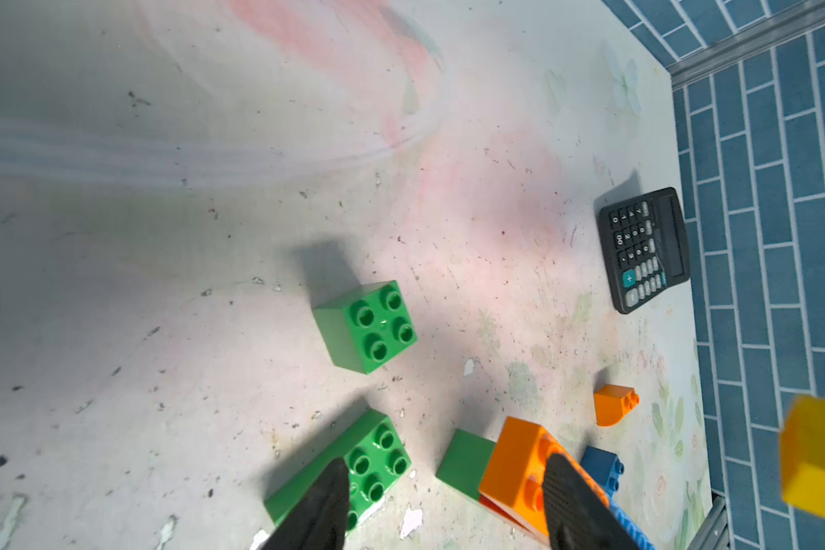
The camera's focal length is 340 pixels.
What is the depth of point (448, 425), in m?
0.230
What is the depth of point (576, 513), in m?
0.071
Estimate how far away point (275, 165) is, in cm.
17.4
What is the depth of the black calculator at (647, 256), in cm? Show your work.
Real size ≈ 11.6 cm
Edges: (635, 197), (655, 295)
Size in the image = √((655 − 635)² + (295 − 197)²) = 100 px
Distance from the camera = focal length × real size ÷ size in the image = 340 × 11.6 ÷ 100 = 39.4 cm
